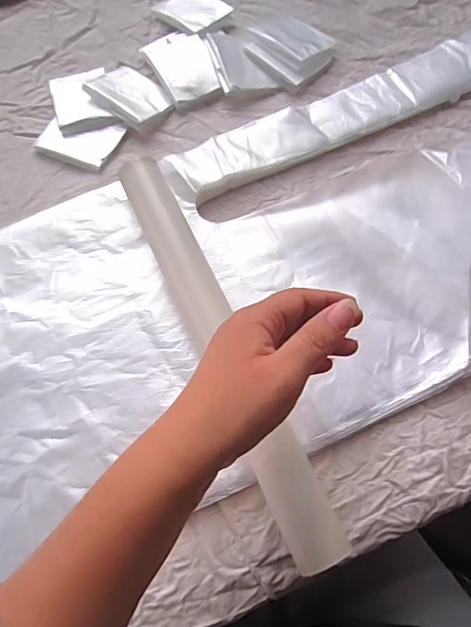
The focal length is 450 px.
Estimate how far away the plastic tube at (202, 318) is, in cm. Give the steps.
Endpoints: (132, 159), (328, 567)
Real size ≈ 37.4 cm
Apparent size = √((328 − 132)² + (567 − 159)²) = 453 px
Depth = focal length × real size ÷ apparent size = 450 × 37.4 ÷ 453 = 37.2 cm
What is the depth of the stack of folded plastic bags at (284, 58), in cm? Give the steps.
Endpoints: (248, 27), (319, 74)
Real size ≈ 9.4 cm
Apparent size = √((319 − 248)² + (74 − 27)²) = 85 px
Depth = focal length × real size ÷ apparent size = 450 × 9.4 ÷ 85 = 49.8 cm
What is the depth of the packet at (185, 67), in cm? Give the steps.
Endpoints: (167, 35), (198, 102)
Real size ≈ 8.1 cm
Apparent size = √((198 − 167)² + (102 − 35)²) = 74 px
Depth = focal length × real size ÷ apparent size = 450 × 8.1 ÷ 74 = 49.3 cm
